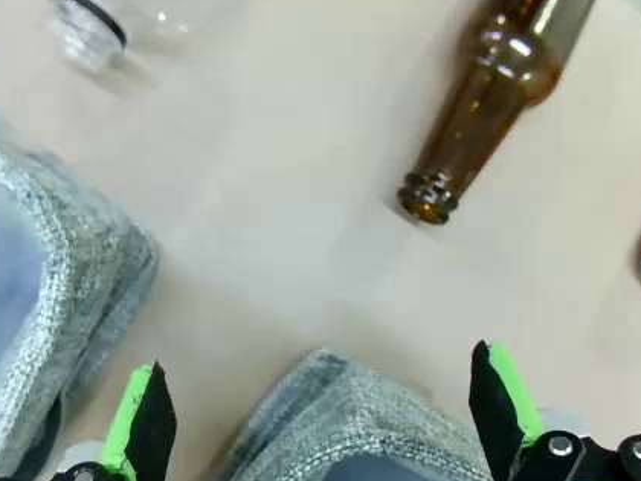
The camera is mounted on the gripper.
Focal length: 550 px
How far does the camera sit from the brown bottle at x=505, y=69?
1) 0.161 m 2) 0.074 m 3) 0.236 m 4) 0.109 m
3)
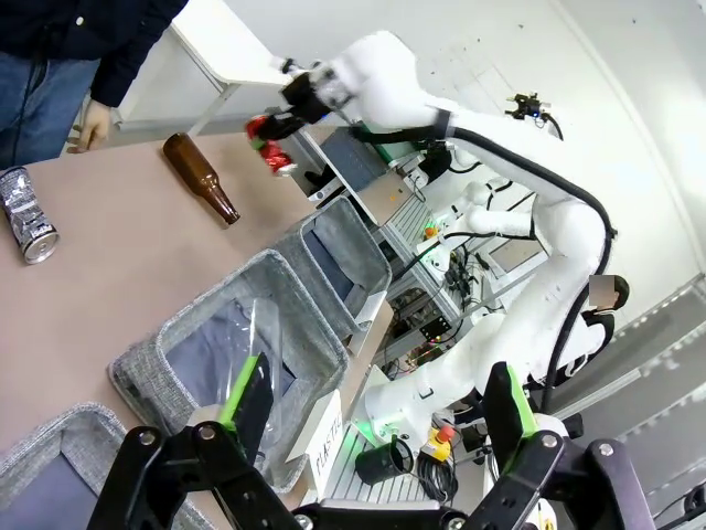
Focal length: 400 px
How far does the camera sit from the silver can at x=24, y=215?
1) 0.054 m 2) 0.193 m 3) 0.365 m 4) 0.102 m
3)
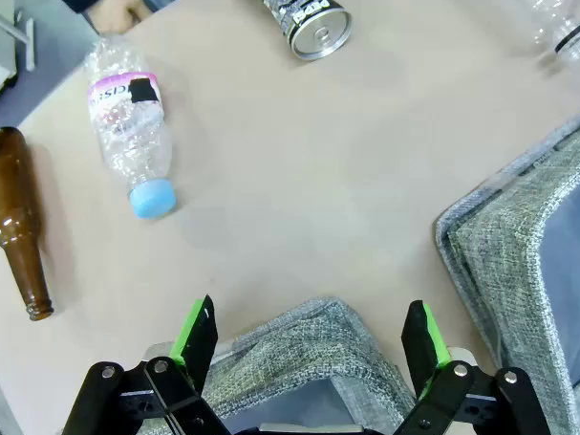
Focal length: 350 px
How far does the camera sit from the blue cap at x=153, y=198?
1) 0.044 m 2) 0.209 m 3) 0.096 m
2)
